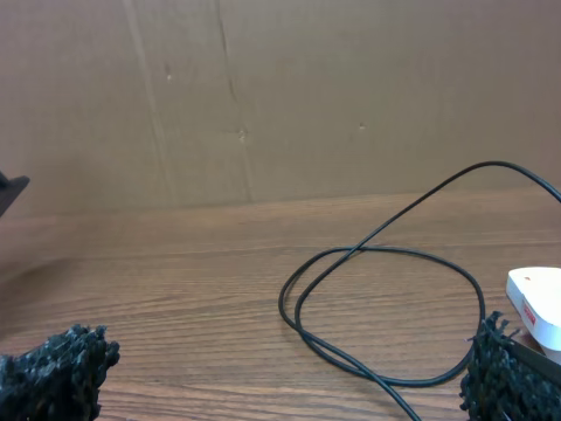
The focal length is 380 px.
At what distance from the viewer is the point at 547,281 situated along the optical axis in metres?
0.333

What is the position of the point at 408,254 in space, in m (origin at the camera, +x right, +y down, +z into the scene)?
(0.155, 0.053, 0.454)

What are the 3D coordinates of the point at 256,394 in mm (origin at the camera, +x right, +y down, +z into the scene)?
(-19, 149, 306)

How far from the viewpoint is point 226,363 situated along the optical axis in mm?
342

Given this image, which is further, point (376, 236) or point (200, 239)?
point (200, 239)

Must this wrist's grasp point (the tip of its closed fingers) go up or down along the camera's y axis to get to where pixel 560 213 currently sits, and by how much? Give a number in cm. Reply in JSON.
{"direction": "up", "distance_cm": 3.0}

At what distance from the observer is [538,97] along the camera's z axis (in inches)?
20.70

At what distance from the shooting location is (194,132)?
0.632 meters

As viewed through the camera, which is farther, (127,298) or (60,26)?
(60,26)

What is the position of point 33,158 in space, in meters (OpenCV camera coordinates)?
(-0.453, -0.095, 0.703)

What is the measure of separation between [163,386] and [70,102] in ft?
1.724

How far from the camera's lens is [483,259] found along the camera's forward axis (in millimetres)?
423

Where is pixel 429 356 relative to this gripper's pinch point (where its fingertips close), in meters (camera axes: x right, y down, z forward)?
(0.123, 0.088, 0.219)

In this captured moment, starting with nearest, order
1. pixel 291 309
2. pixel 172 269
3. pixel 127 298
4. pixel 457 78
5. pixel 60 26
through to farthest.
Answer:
pixel 291 309
pixel 127 298
pixel 172 269
pixel 457 78
pixel 60 26

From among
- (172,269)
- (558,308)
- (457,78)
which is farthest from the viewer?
(457,78)

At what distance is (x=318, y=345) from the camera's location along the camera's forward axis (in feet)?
1.130

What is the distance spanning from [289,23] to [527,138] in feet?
1.281

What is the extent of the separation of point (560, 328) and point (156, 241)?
502 mm

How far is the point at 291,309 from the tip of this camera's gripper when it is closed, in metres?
0.309

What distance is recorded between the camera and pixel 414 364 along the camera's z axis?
0.309 m

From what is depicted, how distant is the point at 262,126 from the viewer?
0.610 metres

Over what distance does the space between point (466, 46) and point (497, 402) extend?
1.811 feet

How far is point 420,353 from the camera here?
318mm

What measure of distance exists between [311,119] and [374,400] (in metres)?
0.420

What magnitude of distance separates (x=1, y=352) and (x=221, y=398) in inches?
10.11

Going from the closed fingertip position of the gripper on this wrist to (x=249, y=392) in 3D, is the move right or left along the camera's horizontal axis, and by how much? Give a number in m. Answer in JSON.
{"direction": "left", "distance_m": 0.027}
